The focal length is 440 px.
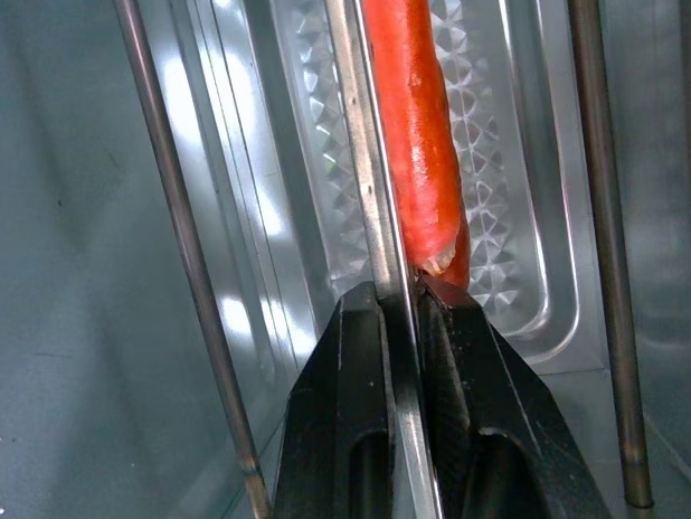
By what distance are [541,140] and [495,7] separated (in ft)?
0.222

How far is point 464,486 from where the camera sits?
0.201 ft

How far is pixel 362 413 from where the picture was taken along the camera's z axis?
0.195 ft

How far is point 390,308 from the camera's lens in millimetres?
81

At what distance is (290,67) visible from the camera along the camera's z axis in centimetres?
22.7

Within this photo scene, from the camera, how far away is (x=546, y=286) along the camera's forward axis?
235 millimetres

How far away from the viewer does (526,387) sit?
0.206ft

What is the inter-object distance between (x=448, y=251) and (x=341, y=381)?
50 millimetres

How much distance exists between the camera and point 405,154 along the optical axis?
99 mm

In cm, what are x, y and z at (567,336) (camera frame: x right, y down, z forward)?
(11.7, 4.0, 23.2)

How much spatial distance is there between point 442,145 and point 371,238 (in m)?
0.034

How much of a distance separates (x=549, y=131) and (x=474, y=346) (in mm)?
184

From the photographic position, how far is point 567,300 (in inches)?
9.08

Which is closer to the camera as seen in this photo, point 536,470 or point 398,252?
point 536,470

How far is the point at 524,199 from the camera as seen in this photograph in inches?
8.98

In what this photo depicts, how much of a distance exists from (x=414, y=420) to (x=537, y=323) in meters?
0.183

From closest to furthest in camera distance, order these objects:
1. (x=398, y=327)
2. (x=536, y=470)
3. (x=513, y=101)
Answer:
(x=536, y=470), (x=398, y=327), (x=513, y=101)

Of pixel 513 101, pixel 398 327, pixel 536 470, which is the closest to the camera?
pixel 536 470

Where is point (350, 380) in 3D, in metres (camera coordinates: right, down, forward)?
(0.001, 0.017, 0.063)

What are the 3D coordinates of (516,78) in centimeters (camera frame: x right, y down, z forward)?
(8.4, -8.9, 21.6)

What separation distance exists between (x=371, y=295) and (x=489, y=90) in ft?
0.586

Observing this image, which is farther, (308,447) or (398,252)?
(398,252)
